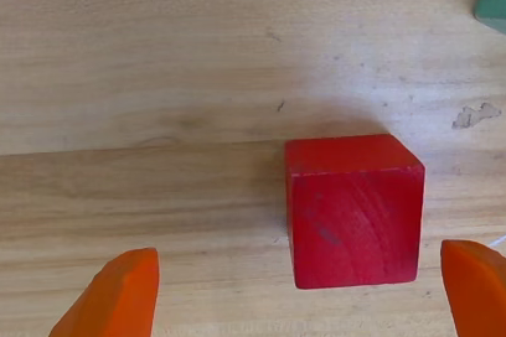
How far should the jaws open to grab the red cube located at column 354, row 210?
4.1 centimeters
Estimate the camera's range to the red cube located at column 354, row 210.
14.6 centimeters
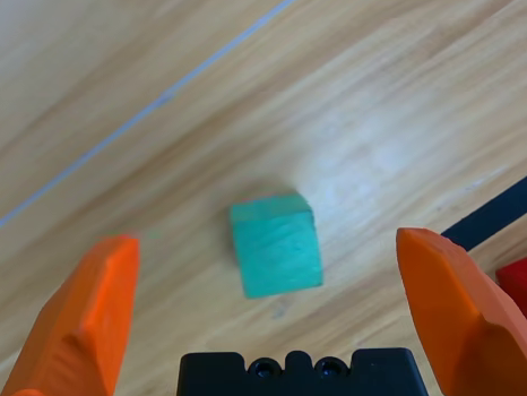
How far should the jaws open to grab the green cube located at column 274, row 246?
4.0 centimeters
Estimate the camera's range to the green cube located at column 274, row 246.
21.6 centimeters
